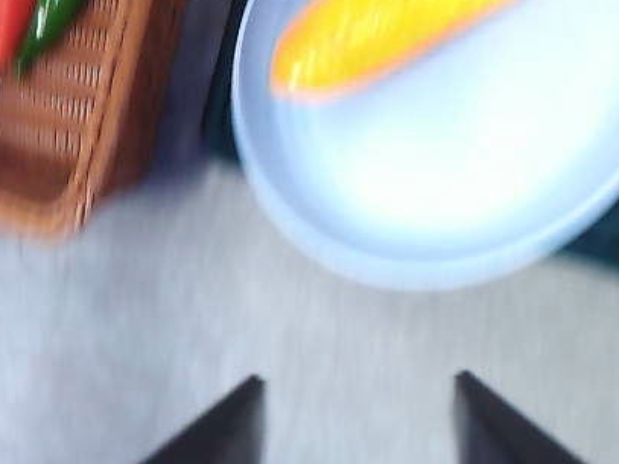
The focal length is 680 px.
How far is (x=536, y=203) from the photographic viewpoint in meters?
0.274

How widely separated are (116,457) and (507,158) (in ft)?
0.870

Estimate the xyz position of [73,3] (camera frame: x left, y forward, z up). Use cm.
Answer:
(13.4, 40.3, 13.0)

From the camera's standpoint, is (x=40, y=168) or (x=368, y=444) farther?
(x=40, y=168)

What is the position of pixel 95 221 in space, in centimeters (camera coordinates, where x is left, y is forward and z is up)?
(12.6, 41.5, 0.6)

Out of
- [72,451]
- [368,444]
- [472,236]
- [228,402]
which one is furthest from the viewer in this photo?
[72,451]

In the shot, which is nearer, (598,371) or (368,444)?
(598,371)

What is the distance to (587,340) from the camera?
267mm

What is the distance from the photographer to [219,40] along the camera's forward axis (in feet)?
1.247

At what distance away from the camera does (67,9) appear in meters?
0.404

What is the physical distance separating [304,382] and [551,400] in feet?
0.381

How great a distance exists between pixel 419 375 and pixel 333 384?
43 mm

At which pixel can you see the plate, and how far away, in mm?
(510, 158), 285 mm

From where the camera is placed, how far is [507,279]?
0.286 metres

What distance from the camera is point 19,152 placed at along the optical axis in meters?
0.440

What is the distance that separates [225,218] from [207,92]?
7.2 cm

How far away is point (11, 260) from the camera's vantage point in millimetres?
450

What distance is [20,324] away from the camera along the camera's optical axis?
17.29 inches
